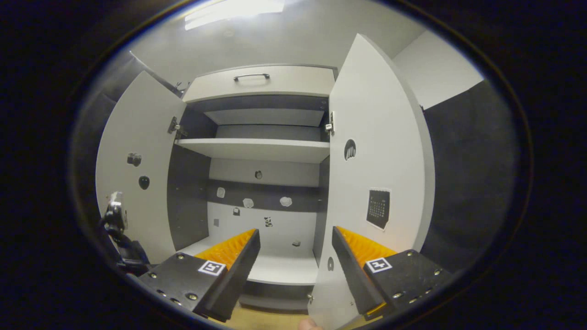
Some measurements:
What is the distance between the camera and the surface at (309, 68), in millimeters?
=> Its depth is about 383 mm.
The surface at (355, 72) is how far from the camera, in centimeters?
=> Looks like 17.9 cm.
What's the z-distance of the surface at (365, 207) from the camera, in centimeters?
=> 15.3 cm or so.
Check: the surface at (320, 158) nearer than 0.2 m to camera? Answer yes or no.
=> no
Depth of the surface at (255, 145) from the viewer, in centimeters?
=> Roughly 37.7 cm from the viewpoint.
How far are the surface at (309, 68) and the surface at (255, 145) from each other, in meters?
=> About 0.347 m.
